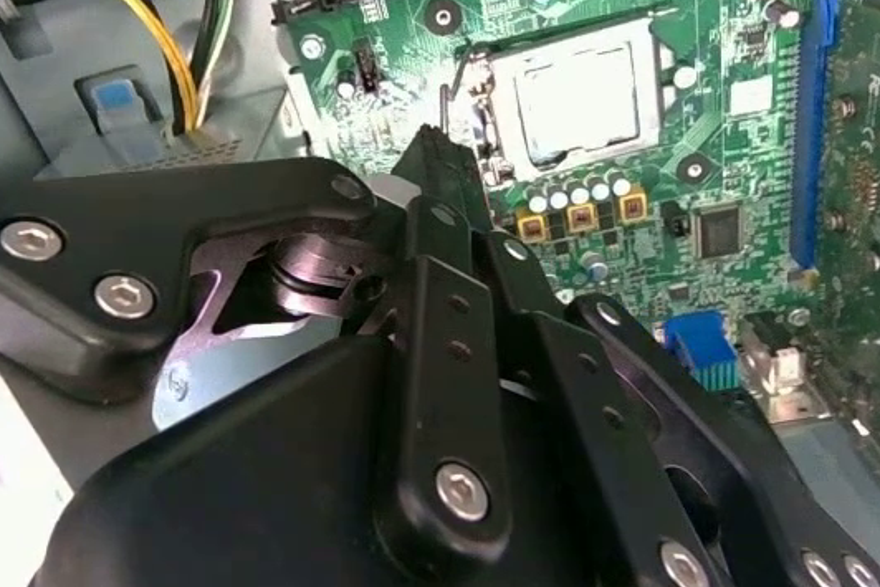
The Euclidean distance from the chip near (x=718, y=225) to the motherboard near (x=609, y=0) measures 97 mm.
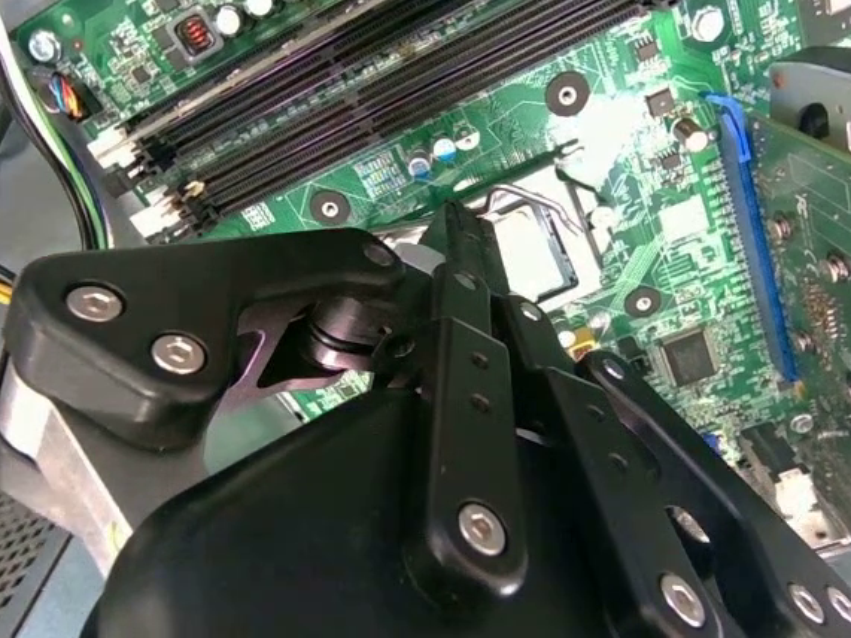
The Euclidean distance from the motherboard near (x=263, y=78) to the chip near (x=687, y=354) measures 162 mm.
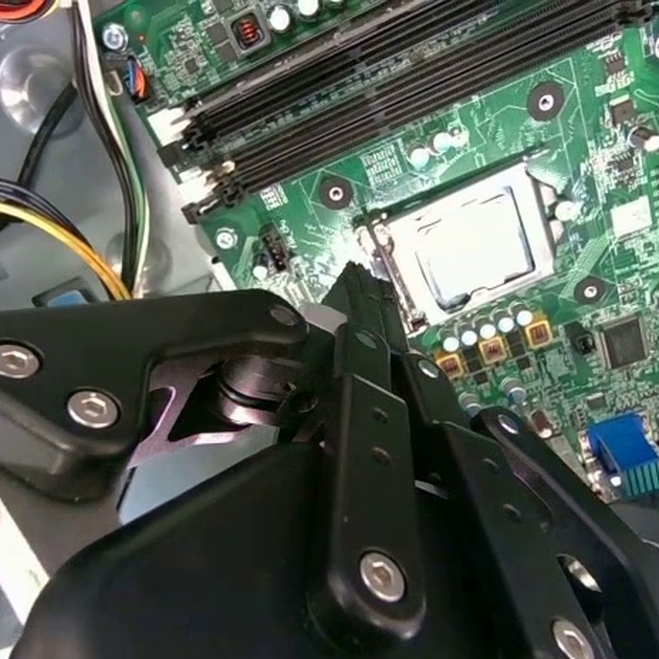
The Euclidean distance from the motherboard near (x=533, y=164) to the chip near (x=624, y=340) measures 85 mm.
